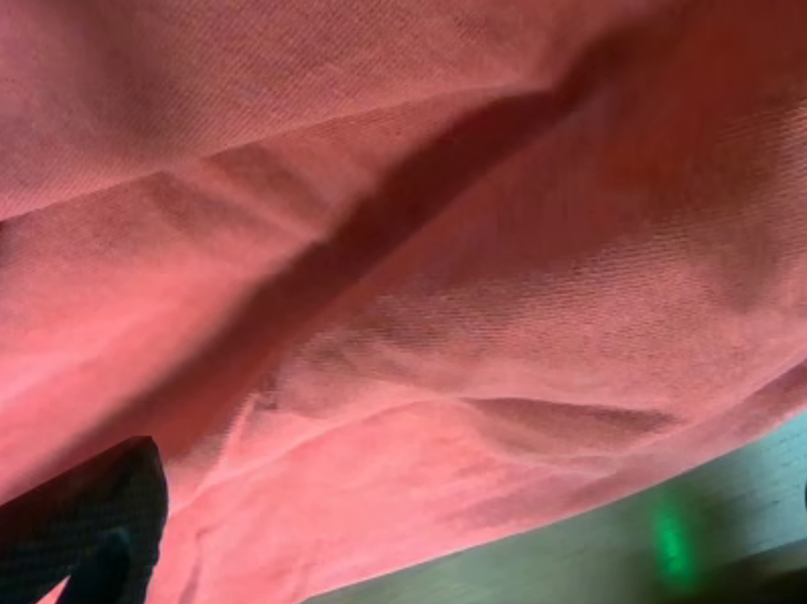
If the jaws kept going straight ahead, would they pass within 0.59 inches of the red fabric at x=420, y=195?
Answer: No
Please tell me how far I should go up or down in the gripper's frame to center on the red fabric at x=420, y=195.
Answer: 0.9 inches up
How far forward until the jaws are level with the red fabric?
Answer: 2.2 inches
